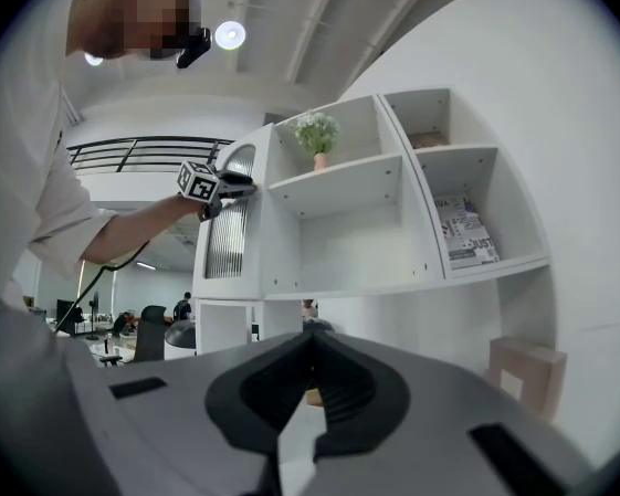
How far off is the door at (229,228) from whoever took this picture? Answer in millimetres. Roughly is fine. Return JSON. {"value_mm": 498}
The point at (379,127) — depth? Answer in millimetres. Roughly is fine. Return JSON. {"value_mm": 505}
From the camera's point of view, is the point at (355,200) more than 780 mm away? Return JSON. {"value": false}
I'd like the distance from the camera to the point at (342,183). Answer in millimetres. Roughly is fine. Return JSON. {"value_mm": 468}
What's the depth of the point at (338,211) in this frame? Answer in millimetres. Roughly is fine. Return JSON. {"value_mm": 628}
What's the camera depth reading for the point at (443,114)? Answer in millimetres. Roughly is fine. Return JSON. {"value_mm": 424}
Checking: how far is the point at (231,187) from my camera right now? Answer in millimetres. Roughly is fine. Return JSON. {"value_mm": 401}
